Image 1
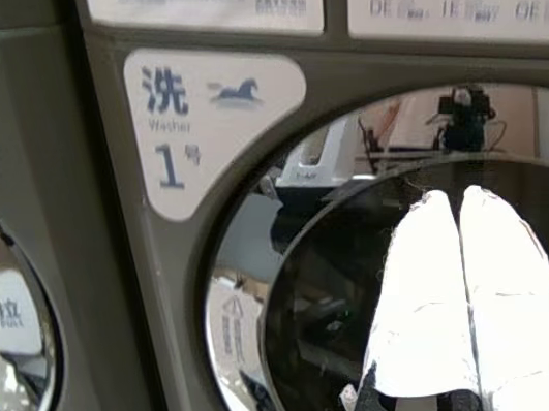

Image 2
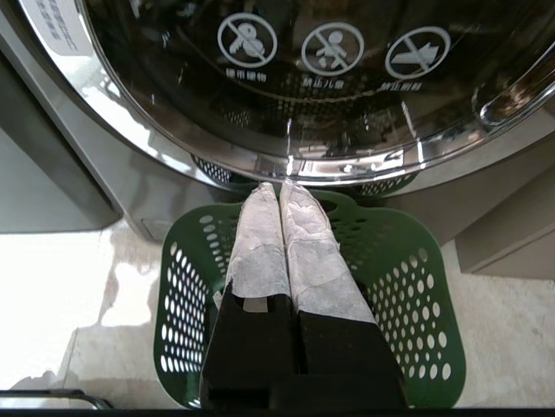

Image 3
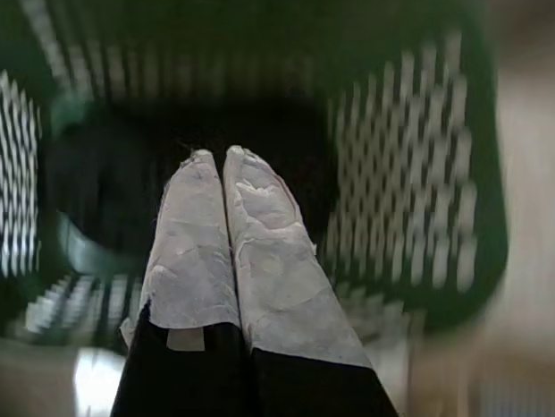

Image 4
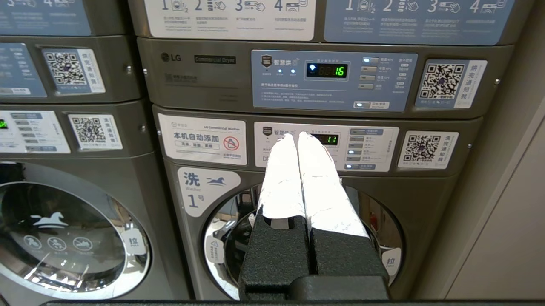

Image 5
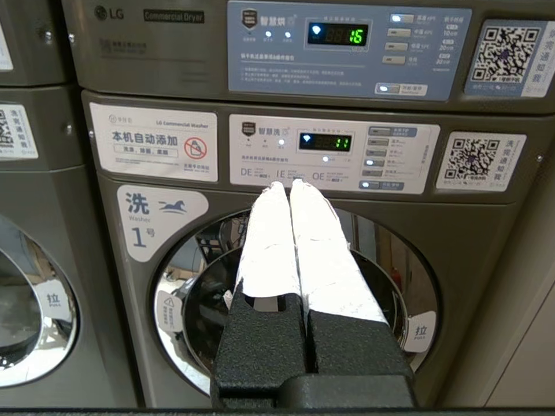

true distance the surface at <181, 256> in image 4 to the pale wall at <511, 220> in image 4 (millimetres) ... 889
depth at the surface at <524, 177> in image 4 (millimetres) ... 595
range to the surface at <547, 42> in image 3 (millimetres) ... 685
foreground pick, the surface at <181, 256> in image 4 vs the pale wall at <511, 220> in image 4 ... pale wall at <511, 220> in image 4
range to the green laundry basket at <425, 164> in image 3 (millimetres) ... 517
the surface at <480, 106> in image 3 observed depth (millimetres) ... 458
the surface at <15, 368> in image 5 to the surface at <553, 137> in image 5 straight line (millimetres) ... 1113
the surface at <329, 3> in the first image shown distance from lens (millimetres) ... 496
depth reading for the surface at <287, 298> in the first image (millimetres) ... 640
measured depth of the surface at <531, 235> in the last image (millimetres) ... 664
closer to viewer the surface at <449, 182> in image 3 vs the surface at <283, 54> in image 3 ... surface at <449, 182> in image 3
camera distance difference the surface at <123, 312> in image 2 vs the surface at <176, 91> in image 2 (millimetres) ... 385
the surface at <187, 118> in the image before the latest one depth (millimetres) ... 567
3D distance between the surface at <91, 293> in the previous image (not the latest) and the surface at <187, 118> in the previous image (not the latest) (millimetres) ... 741
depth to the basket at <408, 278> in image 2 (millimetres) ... 627
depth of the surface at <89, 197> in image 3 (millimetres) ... 627
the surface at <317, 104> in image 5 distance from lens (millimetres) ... 495
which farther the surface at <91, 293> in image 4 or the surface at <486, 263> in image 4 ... surface at <91, 293> in image 4
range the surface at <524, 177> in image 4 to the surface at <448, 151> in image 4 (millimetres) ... 189
